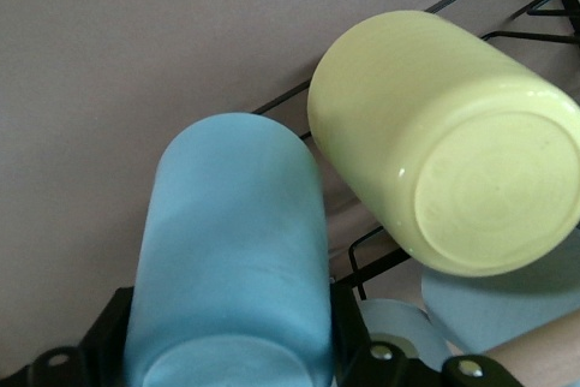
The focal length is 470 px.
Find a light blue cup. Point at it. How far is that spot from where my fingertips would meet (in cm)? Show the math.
Where the fingertips would meet: at (235, 306), depth ~ 16.4 cm
Light blue cup: at (229, 332), depth ~ 11.3 cm
Forward = object depth - fingertip depth = 11.3 - 16.4 = -5.1 cm
Right of the fingertips ~ 0.2 cm
Down from the fingertips ~ -1.3 cm
Straight-line distance = sqrt(forward**2 + right**2 + down**2) = sqrt((-5.1)**2 + 0.2**2 + (-1.3)**2) = 5.3 cm
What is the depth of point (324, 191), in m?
0.292
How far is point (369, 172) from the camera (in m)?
0.133
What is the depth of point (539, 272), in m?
0.158
